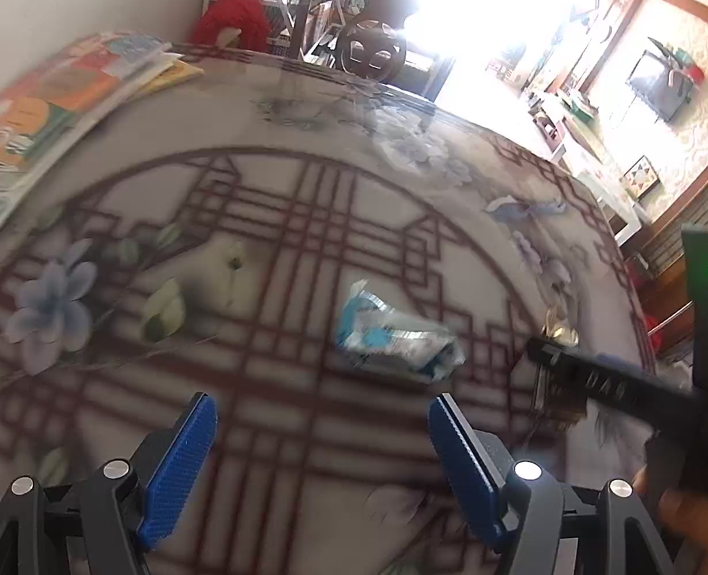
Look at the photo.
How far into the scene is the wrapper at pixel column 395, row 339, counting from the camera (cm)? Leave out the unit.
17.7
Please tell me the depth of the magazines at pixel column 52, row 111 as seen from the camera. (Unit: cm) Leave out the unit.
20.7
Tell me the distance from the viewpoint to pixel column 458, row 271. (Unit: cm) Leave out the unit.
27.8
Determine whether pixel column 383, row 376 is positioned at a distance of less than 40 centimetres from the camera. Return a boolean.
true
